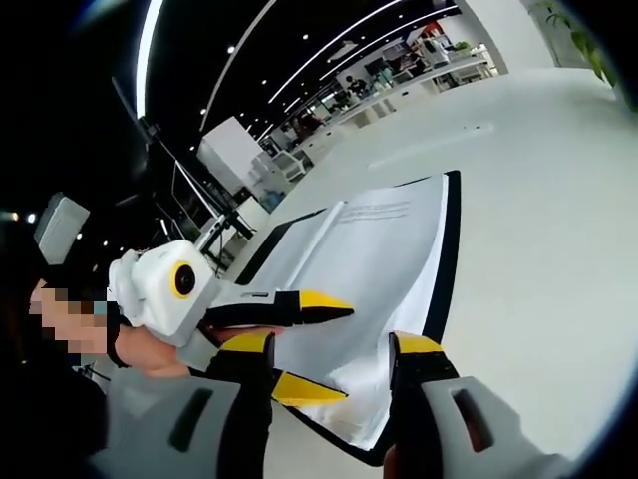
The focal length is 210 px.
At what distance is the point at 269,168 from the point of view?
141.64 inches

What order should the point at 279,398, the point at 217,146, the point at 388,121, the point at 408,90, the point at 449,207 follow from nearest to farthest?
1. the point at 279,398
2. the point at 449,207
3. the point at 388,121
4. the point at 408,90
5. the point at 217,146

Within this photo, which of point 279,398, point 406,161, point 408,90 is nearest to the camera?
point 279,398

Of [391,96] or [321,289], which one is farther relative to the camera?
[391,96]

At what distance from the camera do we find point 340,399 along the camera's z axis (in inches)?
4.48

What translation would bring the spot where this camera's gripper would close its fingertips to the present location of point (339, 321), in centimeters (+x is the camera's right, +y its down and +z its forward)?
(0.7, 0.8, 5.4)

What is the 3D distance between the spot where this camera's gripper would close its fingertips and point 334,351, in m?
0.041

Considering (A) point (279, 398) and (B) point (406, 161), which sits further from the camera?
(B) point (406, 161)

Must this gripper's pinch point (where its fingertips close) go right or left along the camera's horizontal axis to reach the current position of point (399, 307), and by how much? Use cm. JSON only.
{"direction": "right", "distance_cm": 5.1}

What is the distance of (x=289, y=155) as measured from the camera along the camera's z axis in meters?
3.127

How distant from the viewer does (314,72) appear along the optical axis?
4.231 metres

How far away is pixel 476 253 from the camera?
142 millimetres

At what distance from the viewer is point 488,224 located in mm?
150

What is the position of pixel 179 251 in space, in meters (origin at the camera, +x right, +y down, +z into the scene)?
(-0.106, 0.006, 0.125)

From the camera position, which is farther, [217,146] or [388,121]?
[217,146]

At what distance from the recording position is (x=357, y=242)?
0.249 m

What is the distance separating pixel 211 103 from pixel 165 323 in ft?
14.634

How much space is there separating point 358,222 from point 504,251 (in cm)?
19.0

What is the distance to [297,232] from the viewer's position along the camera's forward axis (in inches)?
17.01

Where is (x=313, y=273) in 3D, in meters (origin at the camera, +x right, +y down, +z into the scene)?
(-0.017, 0.038, 0.262)

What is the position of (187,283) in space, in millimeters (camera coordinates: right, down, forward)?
(-103, 30, 129)

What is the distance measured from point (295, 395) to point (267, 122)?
5855 millimetres

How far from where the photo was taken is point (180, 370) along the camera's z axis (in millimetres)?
145

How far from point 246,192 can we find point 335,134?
2582 millimetres

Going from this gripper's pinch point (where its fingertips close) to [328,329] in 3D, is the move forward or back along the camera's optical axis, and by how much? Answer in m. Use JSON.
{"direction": "forward", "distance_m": 0.054}

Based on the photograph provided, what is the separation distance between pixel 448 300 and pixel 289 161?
11.282 feet

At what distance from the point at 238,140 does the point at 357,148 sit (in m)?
4.531
